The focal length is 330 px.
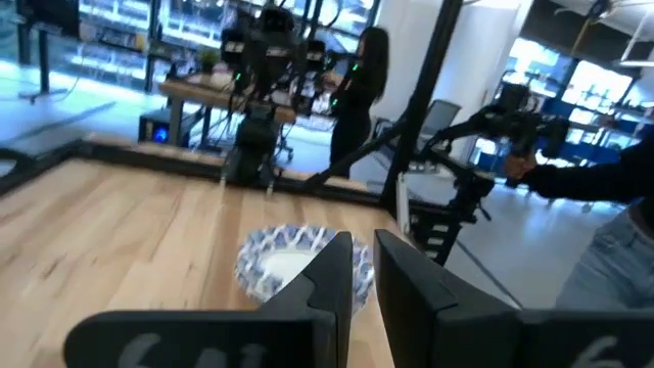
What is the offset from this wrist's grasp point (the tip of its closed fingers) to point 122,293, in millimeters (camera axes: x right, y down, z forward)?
(-258, 108, 280)

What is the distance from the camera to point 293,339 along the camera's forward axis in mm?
35

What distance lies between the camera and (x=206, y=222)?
0.590 metres

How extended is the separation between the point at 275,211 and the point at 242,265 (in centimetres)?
31.0

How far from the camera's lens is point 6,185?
1.708 ft

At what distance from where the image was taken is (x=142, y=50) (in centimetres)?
381.0

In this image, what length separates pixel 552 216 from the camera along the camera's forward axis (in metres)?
4.515

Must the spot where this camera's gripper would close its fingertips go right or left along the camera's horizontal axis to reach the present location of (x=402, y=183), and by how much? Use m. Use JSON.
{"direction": "right", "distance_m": 0.170}

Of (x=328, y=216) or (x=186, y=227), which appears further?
(x=328, y=216)

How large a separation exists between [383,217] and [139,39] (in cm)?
417.8

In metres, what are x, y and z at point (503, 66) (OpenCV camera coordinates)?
(2.249, -1.565, 4.268)

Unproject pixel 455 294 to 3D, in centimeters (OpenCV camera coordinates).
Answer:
(2.4, 2.1, 6.3)

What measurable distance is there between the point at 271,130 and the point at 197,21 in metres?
3.820

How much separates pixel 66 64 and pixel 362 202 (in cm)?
473.4

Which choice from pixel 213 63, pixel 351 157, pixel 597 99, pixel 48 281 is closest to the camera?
pixel 48 281

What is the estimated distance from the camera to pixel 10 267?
38.5cm

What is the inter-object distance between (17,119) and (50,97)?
95.5 centimetres

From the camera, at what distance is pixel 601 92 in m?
4.685

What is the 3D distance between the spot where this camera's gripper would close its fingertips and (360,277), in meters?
0.272

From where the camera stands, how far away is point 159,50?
3.837m

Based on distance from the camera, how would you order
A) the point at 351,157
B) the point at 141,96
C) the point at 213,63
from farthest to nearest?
the point at 141,96 → the point at 213,63 → the point at 351,157

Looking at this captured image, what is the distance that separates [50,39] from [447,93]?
4873 mm

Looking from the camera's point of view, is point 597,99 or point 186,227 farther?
point 597,99

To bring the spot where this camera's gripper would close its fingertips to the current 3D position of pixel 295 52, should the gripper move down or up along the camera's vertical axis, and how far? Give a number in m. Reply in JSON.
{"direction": "up", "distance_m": 0.256}

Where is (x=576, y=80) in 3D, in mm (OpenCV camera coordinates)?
(3492, -1517, 4636)

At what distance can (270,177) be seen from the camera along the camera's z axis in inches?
31.85

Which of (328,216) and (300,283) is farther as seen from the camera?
(328,216)
